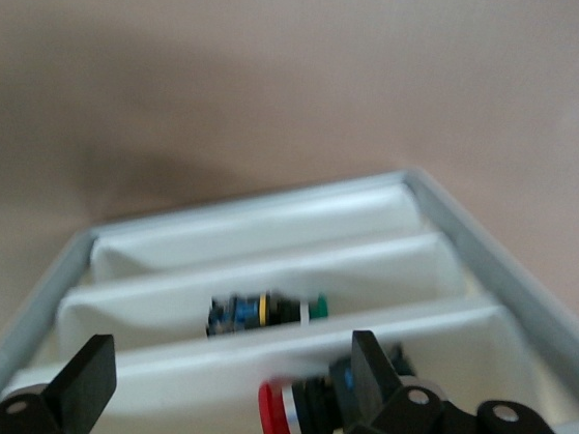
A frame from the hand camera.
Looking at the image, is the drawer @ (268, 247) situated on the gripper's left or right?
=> My answer: right.
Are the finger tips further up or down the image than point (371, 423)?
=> In the image, the finger tips appear further up.
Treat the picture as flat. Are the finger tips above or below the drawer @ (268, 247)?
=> The finger tips appear below the drawer @ (268, 247) in the picture.
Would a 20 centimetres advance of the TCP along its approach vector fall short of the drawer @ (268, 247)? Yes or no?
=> no
